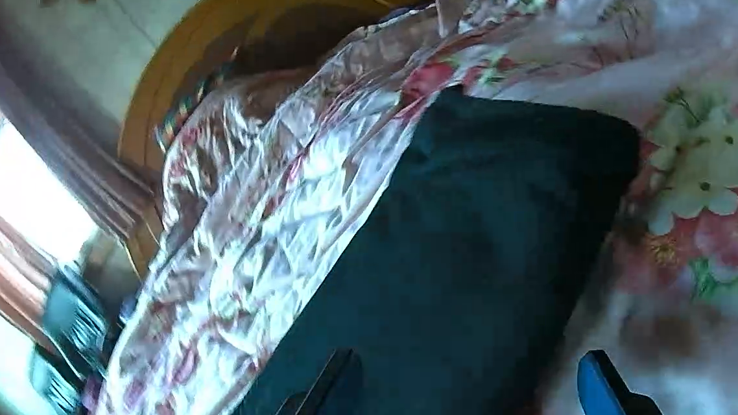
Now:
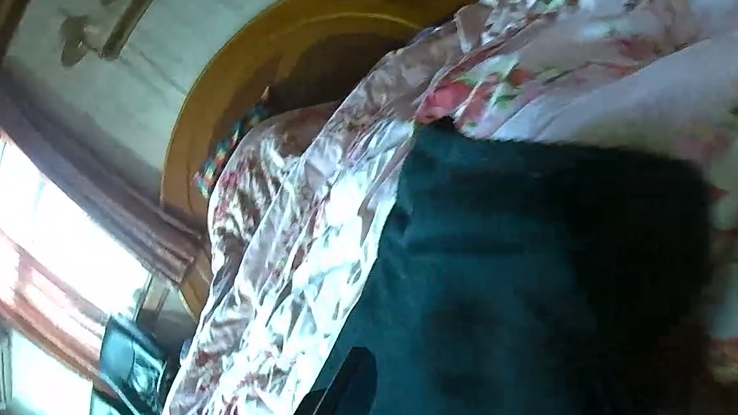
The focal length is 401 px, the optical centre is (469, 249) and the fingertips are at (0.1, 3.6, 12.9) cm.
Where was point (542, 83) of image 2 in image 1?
[525, 72]
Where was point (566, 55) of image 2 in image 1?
[544, 53]
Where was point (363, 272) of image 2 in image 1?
[344, 216]
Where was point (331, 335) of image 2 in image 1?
[307, 273]
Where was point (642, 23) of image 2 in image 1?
[610, 35]
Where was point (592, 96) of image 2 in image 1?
[566, 85]
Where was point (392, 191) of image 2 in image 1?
[377, 148]
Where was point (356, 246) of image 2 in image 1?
[337, 195]
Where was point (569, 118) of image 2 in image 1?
[546, 100]
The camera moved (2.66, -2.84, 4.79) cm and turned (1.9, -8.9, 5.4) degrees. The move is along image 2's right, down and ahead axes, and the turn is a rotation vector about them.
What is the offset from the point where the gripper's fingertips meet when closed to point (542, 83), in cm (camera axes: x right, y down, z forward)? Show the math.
Match in image 1: (525, 72)
Lens distortion: small
Without the rotation = (525, 72) rotated by (-1.9, 8.9, -5.4) degrees = (572, 75)
Disparity in x = 572 − 542 = 30 px
Pixels from centre = 572 − 469 = 103 px
Depth = (focal length × move right − pixels from centre × move ahead) / disparity = (401 × 2.66 − 103 × 4.79) / 30 = (1066.66 − 493.37) / 30 = 573.29 / 30 = 19.1 cm
Right of the camera ≈ 3.8 cm
Down from the camera ≈ -8.6 cm
Offset = (right, down, depth) − fingertips = (3.8, -8.6, 19.1) − (0.1, 3.6, 12.9) = (3.7, -12.2, 6.2) cm
Is that point where the fingertips would close? no
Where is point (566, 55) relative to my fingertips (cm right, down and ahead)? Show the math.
Match in image 1: (544, 53)
Lens distortion: too large to triangulate
Depth by eye ≈ 20.3 cm
Right of the camera ≈ 5.5 cm
Down from the camera ≈ -11.0 cm
Offset = (right, down, depth) − fingertips = (5.5, -11.0, 20.3) − (0.1, 3.6, 12.9) = (5.4, -14.6, 7.4) cm
Is that point where the fingertips would close? no
